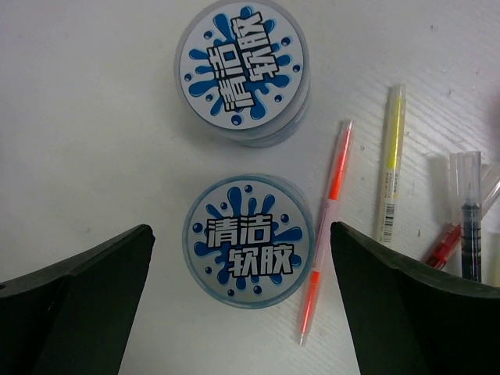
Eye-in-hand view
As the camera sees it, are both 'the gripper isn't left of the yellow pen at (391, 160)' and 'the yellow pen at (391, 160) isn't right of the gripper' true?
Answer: No.
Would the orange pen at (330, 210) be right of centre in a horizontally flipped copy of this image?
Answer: No.
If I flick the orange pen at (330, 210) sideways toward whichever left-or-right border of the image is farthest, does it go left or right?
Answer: Left.
